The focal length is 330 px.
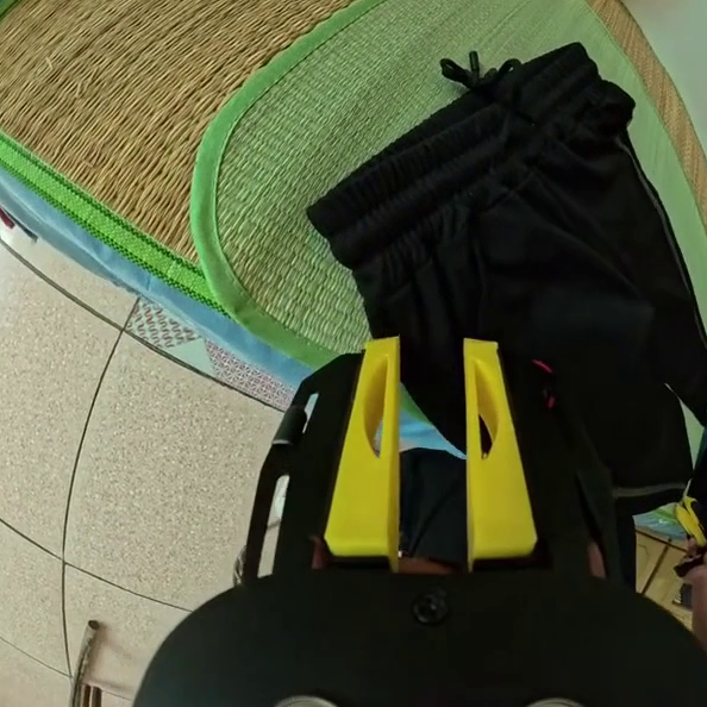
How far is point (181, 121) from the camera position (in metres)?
0.16

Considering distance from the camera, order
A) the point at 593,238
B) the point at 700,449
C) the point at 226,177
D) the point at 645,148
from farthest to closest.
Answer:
the point at 700,449
the point at 645,148
the point at 593,238
the point at 226,177

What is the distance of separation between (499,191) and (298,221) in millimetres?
146

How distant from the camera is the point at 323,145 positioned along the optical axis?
18.8 cm

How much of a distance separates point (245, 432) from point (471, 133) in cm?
72.3

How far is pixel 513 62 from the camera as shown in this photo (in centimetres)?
22.7

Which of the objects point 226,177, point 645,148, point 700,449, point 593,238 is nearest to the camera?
point 226,177

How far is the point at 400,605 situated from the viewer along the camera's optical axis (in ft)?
0.15

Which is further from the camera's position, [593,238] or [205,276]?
[593,238]

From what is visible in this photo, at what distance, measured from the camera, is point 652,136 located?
0.37 metres

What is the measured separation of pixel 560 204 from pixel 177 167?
0.29 m

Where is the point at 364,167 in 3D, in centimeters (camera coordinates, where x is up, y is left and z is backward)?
(11.7, -0.3, -19.5)

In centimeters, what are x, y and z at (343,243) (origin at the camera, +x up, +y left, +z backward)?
(6.4, 0.7, -19.2)

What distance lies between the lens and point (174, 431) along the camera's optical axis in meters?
0.70

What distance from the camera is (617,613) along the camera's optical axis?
0.04 m

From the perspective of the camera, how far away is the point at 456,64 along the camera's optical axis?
213 millimetres

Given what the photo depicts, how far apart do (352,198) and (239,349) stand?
0.399ft

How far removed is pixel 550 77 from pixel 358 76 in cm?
19.1

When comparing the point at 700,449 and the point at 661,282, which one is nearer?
the point at 661,282

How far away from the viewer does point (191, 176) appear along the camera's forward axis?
17.1 cm

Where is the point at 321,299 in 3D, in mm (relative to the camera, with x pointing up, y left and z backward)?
(32, 19, -200)

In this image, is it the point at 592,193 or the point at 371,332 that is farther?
the point at 592,193

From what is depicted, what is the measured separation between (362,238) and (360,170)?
0.05 meters
